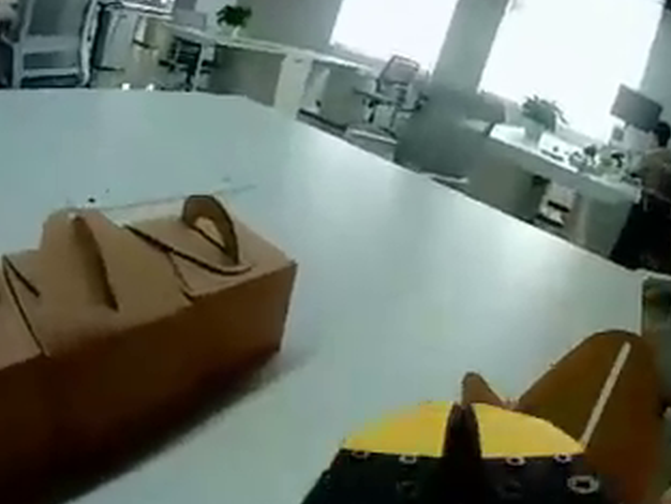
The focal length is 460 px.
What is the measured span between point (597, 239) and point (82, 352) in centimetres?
260.5

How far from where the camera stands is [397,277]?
528mm

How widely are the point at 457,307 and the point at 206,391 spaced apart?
30.4cm

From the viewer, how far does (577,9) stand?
3387 millimetres

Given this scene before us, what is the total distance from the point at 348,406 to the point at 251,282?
4.56 inches

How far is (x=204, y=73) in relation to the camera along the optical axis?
12.820 feet

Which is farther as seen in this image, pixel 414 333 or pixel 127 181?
pixel 127 181

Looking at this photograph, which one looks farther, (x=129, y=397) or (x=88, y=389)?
(x=129, y=397)

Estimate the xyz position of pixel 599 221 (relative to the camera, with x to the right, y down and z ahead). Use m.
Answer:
(1.452, -0.143, 2.203)

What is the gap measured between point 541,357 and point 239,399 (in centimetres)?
31.0

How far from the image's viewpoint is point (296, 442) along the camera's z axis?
0.281m

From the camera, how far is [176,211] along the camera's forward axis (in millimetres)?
526

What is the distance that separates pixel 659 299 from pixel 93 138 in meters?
1.719

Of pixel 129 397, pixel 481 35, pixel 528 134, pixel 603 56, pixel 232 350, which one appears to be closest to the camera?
pixel 129 397

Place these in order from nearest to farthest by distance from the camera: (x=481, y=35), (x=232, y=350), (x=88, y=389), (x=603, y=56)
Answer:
(x=88, y=389), (x=232, y=350), (x=603, y=56), (x=481, y=35)

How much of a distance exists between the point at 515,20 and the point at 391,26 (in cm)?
144.3

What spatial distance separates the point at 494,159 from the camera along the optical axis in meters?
2.175

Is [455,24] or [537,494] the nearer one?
[537,494]

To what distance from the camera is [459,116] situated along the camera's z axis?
2193 mm

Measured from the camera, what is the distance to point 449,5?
164.81 inches

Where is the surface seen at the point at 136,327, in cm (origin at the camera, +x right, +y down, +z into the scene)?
(-10.7, 4.1, 22.1)

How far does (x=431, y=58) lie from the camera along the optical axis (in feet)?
14.519

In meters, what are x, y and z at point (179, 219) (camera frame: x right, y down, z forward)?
(-0.120, -0.021, 0.329)
